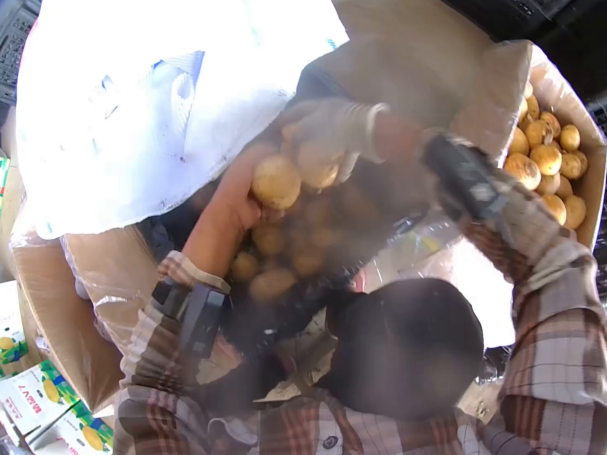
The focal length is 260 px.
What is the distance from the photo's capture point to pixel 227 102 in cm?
30.3

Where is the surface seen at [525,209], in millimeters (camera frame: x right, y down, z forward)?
(181, -18, 150)

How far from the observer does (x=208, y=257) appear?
0.258m

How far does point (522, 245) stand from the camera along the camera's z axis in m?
0.149

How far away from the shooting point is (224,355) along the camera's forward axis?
612 mm

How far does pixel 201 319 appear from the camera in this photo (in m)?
0.201

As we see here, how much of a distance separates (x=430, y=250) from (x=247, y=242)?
33.5cm

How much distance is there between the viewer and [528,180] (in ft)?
0.930

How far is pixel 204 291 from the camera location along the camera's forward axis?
0.208 meters

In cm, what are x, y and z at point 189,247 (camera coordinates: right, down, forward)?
(-12.4, 2.1, 25.8)

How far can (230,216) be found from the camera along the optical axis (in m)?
0.281

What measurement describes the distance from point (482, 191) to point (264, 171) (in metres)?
0.229

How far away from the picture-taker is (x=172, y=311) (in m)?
0.219

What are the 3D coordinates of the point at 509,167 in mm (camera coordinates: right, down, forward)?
(333, -104, 309)
